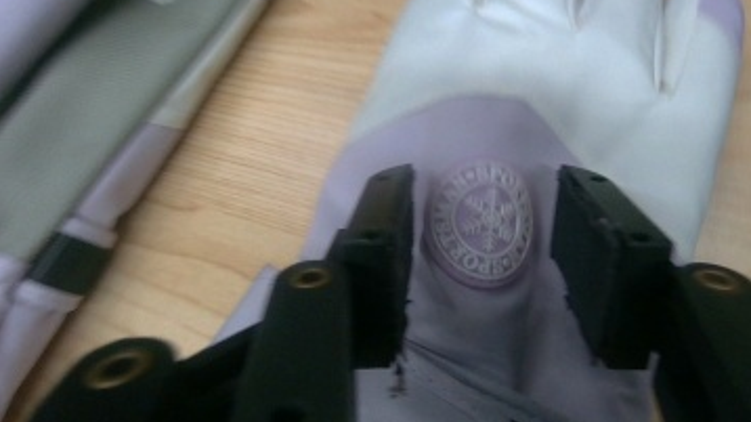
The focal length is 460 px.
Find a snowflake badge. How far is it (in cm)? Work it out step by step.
Location: (479, 211)
Opposite edges: (480, 162), (480, 286)
Size in pixels = 286 - 162 = 124 px
Real size ≈ 2.8 cm
Depth = focal length * real size / size in pixels = 460 * 2.8 / 124 = 10.4 cm
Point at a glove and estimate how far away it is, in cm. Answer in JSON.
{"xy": [546, 72], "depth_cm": 12.0}
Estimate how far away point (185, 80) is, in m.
0.16
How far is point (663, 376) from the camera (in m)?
0.07
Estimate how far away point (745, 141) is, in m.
0.15
